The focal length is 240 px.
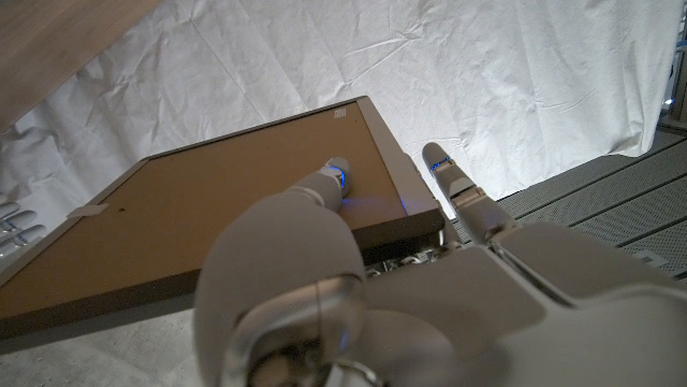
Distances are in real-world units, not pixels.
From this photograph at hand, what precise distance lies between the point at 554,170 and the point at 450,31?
0.500 meters

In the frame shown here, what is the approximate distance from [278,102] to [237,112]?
0.362 ft

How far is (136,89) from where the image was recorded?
0.576 meters

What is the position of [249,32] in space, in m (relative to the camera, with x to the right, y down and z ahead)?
(-0.218, -0.364, 0.546)

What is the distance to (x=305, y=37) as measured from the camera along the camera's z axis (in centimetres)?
55.3

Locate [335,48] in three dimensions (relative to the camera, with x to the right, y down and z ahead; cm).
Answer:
(-2.2, -34.2, 56.6)

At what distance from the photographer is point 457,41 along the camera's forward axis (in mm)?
562

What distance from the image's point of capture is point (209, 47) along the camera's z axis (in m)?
0.556

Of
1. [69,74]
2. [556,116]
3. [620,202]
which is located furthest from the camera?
[620,202]

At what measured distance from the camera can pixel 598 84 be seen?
619 millimetres

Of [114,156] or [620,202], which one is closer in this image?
[114,156]

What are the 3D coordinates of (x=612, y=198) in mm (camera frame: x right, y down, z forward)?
(1557, -38, 1384)

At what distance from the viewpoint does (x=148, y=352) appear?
2.813ft

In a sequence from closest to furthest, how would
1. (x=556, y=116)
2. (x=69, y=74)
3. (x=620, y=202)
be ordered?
1. (x=69, y=74)
2. (x=556, y=116)
3. (x=620, y=202)

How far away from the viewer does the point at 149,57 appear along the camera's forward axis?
552mm

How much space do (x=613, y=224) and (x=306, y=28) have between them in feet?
6.051

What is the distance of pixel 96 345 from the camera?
0.737m

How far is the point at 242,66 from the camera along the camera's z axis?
57.5 cm

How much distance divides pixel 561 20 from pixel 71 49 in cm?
106.3

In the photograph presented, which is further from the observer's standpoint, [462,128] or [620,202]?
[620,202]

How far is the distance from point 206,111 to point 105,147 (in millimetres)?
305

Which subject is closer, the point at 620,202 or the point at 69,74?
the point at 69,74

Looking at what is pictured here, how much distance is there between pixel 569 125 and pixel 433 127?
15.08 inches
